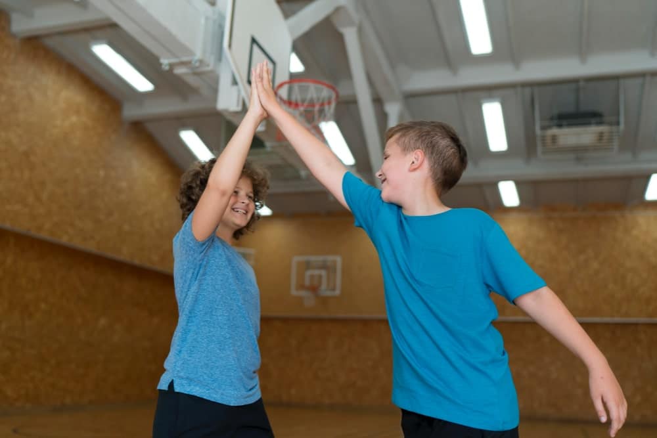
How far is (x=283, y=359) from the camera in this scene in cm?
1315

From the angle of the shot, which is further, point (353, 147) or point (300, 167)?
point (353, 147)

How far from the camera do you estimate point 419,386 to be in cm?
149

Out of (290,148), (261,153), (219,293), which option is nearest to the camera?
(219,293)

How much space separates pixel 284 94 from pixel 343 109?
3990 mm

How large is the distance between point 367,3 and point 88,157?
201 inches

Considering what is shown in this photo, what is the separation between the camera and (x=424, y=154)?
1.71 meters

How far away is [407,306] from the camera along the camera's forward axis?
5.12 feet

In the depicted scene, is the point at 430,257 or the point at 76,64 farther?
the point at 76,64

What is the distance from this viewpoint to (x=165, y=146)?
11734 mm

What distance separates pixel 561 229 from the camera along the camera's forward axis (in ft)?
39.9

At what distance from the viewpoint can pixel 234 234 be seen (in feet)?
7.55

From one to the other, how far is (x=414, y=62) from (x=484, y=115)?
5.24ft

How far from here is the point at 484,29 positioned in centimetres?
799

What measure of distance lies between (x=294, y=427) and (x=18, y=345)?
3.97m

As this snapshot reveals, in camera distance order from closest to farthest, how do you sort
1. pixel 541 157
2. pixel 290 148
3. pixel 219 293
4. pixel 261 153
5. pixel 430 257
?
pixel 430 257, pixel 219 293, pixel 290 148, pixel 261 153, pixel 541 157

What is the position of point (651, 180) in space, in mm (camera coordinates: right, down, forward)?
(5896, -696, 11016)

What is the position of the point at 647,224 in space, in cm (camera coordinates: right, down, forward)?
(618, 10, 1169)

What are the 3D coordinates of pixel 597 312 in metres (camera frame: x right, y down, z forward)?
(5.17, 1.79, 11.59)

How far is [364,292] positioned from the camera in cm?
1260

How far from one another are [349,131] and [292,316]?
180 inches

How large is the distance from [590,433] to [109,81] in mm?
9310

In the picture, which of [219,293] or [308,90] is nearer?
[219,293]
